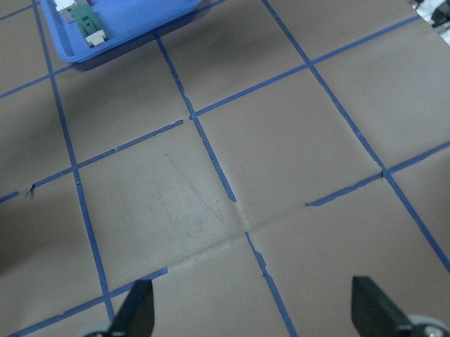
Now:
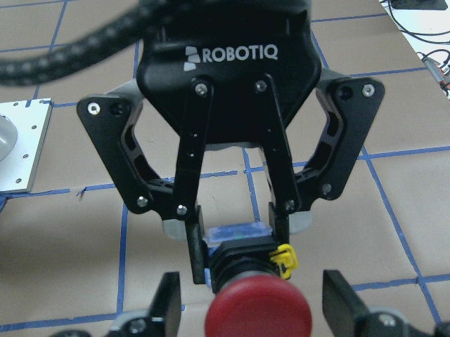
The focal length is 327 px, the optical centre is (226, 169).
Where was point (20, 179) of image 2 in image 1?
out of view
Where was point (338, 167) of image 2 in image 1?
moved
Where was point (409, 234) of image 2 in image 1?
[366, 131]
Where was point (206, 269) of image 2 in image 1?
moved
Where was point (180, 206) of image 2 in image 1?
moved
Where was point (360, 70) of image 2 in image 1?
out of view
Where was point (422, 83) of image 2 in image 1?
out of view
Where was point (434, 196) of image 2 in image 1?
[385, 84]
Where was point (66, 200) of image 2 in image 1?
[19, 203]
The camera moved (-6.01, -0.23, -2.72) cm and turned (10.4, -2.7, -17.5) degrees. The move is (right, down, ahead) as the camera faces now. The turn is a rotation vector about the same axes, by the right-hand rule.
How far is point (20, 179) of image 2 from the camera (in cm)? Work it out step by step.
Same point in image 1: out of view, so can't triangulate
Depth ~ 63.0 cm
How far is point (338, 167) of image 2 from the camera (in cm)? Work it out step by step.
Same point in image 1: it moved, so can't triangulate
Depth ~ 17.3 cm
